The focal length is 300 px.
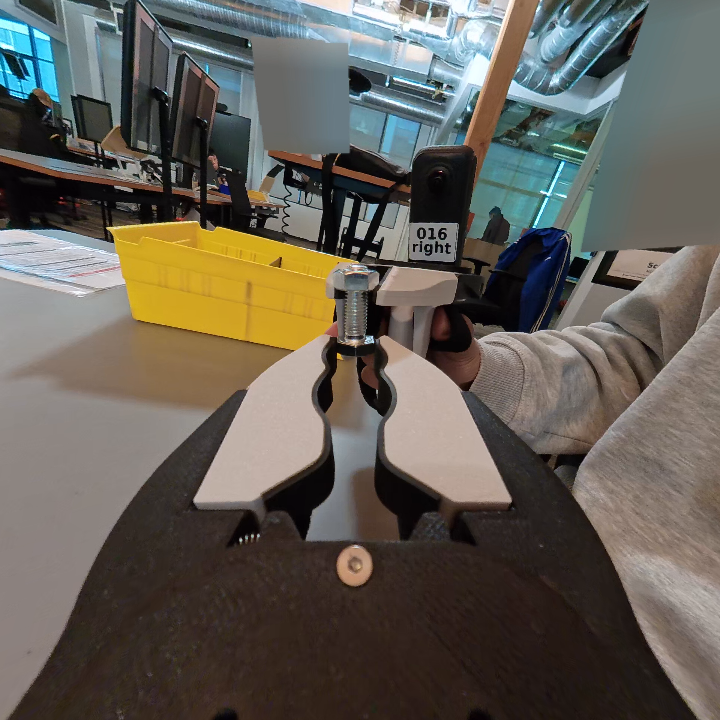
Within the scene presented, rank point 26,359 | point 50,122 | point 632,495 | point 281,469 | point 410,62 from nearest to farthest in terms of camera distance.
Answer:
1. point 281,469
2. point 632,495
3. point 26,359
4. point 50,122
5. point 410,62

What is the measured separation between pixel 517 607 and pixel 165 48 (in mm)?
1390

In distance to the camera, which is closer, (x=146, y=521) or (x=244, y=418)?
(x=146, y=521)

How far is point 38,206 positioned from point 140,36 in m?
2.140

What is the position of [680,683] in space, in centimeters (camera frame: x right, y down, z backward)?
(15.9, 16.0, -15.0)

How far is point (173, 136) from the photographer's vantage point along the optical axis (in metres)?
1.049

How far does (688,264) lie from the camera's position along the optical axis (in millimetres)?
257

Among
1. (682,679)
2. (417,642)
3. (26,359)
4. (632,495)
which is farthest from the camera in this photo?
(26,359)

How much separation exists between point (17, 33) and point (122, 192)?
6.218 m

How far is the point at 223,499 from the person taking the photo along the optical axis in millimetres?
64

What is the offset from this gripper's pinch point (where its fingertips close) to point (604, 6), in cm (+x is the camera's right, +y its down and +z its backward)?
(171.7, -247.1, -197.4)

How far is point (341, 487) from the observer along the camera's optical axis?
22.0cm

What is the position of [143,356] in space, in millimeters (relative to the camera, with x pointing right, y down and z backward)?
(-220, -4, -307)

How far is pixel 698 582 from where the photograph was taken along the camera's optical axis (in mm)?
166

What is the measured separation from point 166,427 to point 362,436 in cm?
15.8

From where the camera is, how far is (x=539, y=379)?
284 millimetres

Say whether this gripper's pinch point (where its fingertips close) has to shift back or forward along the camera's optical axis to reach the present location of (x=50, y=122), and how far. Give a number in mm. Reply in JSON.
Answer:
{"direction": "forward", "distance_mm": 2782}

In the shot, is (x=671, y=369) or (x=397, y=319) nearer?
(x=397, y=319)

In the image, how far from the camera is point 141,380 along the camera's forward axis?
0.895ft

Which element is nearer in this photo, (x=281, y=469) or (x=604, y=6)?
(x=281, y=469)

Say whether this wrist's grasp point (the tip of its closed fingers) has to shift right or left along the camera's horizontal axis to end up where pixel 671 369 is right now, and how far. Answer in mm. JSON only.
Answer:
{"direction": "right", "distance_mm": 225}

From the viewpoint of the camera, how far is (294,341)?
1.255ft

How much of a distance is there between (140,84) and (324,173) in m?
0.810

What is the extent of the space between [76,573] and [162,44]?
129.5 centimetres

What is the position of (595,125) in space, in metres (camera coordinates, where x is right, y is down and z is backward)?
(2.743, -2.739, -3.521)

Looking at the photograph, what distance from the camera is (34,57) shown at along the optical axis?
16.328ft

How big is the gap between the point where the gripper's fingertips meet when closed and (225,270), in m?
0.252
